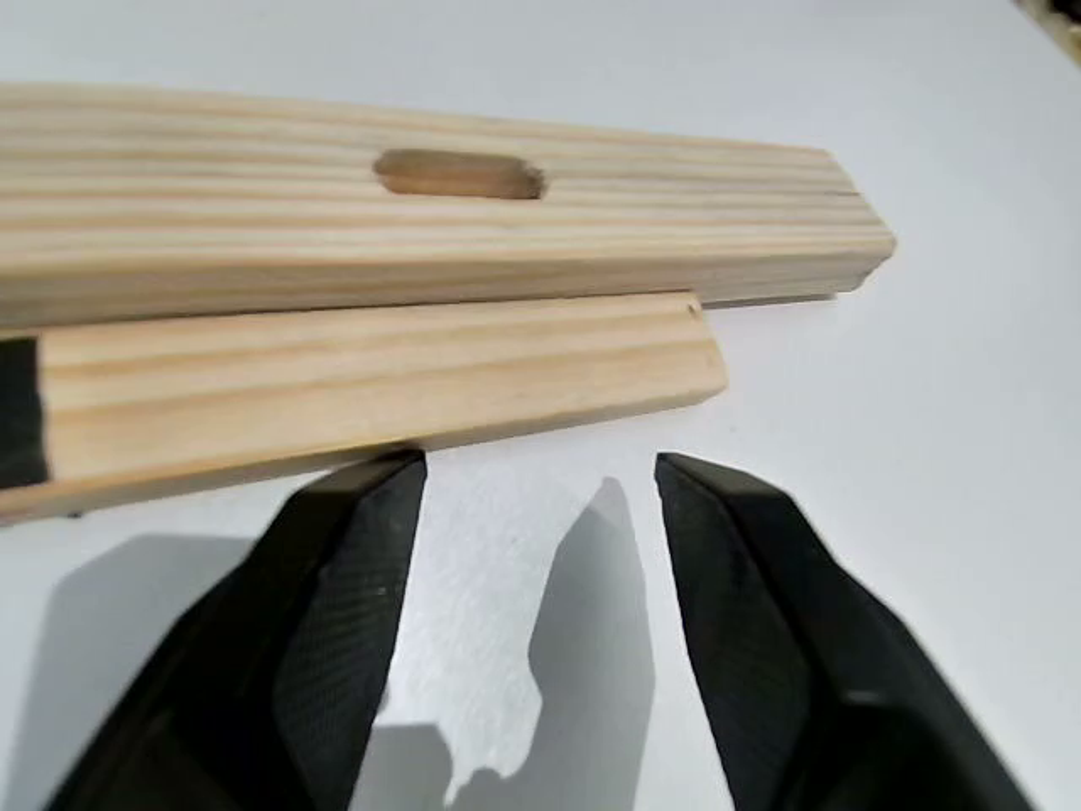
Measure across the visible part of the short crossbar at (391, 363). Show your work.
Actual size ~ 13.3 cm
Edge pixels: (43, 425), (702, 309)
Size in pixels = sqrt((702 - 43)**2 + (425 - 309)**2) = 669 px
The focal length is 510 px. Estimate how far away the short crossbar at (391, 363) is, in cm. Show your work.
Depth = focal length * actual size / size in pixels = 510 * 13.3 / 669 = 10.1 cm
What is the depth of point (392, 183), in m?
0.107
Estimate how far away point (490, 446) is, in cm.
11.4
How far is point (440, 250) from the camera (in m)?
0.097
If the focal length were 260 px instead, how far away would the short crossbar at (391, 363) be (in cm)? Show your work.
Depth = focal length * actual size / size in pixels = 260 * 13.3 / 669 = 5.2 cm
